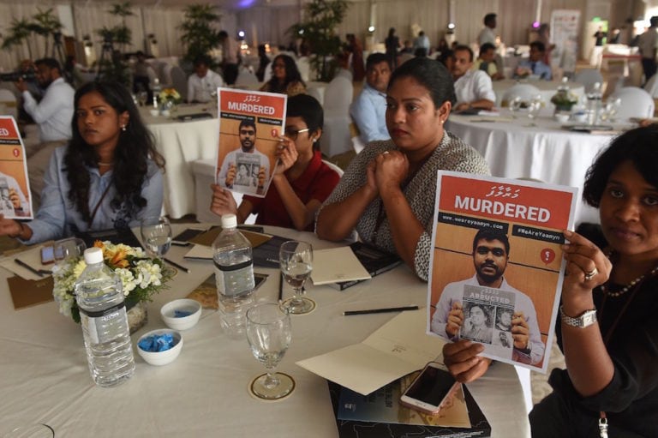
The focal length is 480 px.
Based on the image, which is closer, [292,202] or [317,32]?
[292,202]

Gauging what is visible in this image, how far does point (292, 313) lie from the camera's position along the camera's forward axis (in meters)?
1.38

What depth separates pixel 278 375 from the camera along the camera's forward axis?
111 cm

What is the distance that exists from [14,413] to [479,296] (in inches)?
39.9

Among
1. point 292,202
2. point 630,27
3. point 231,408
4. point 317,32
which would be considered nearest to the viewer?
point 231,408

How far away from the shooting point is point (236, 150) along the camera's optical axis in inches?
72.1

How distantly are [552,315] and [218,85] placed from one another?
6.71 meters

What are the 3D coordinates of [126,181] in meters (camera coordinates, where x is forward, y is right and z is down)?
(2.26, -0.96, -0.18)

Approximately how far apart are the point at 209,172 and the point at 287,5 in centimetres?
1852

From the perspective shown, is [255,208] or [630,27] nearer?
[255,208]

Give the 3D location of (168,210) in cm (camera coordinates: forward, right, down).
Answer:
(459, -154, -8)

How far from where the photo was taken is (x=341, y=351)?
1142 millimetres

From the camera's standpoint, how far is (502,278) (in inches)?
37.4

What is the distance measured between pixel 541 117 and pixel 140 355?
177 inches

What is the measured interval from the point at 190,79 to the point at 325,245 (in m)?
5.97

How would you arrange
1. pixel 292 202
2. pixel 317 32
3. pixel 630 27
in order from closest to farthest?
pixel 292 202 < pixel 317 32 < pixel 630 27

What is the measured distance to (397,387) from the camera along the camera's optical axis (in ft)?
3.40

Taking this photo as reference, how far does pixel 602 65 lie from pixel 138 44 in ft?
51.1

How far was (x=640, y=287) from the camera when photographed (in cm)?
117

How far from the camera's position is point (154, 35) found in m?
17.6

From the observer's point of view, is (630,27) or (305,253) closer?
(305,253)

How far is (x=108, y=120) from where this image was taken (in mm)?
2283

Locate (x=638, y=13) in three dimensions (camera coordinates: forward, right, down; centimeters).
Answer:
(1570, 1018, -676)
